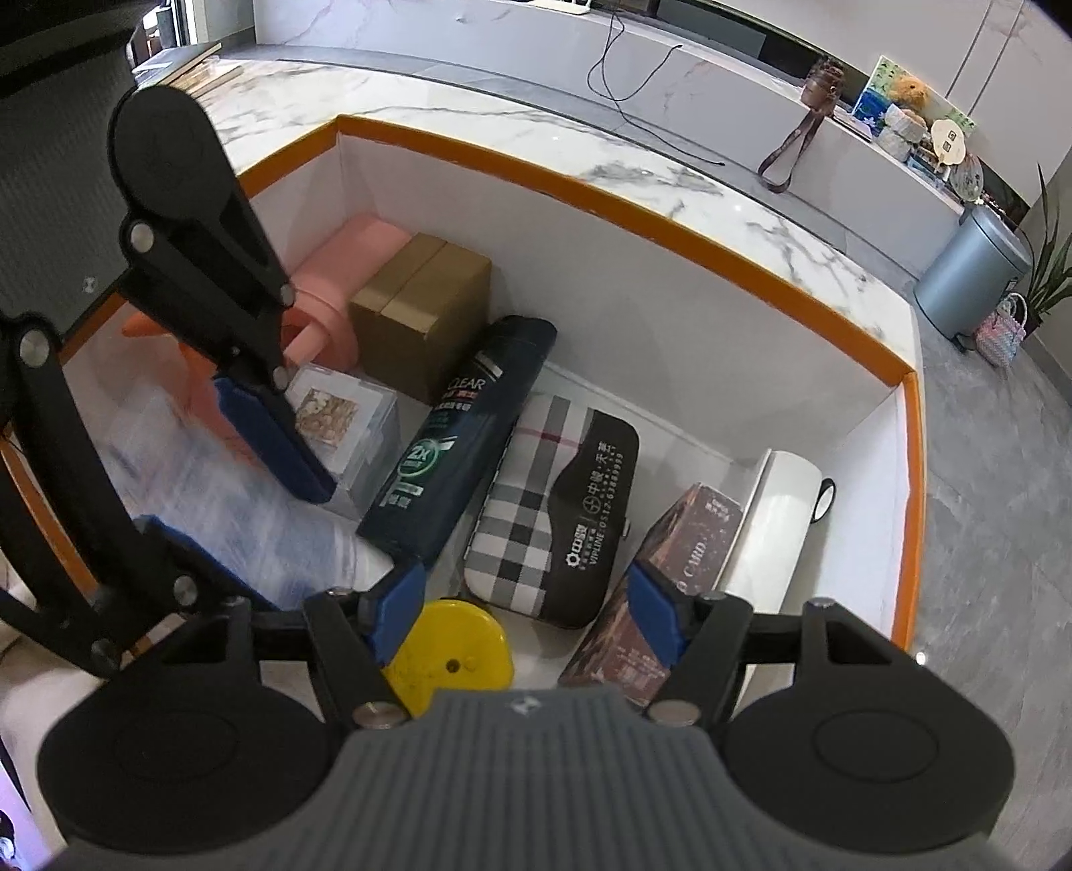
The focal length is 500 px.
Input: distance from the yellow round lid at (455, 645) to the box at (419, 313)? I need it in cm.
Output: about 14 cm
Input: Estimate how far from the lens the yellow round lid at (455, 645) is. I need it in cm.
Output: about 19 cm
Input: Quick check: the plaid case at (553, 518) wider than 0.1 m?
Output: no
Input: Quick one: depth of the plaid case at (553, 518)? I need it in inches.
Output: about 9 in
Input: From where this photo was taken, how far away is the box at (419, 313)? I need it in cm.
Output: about 22 cm
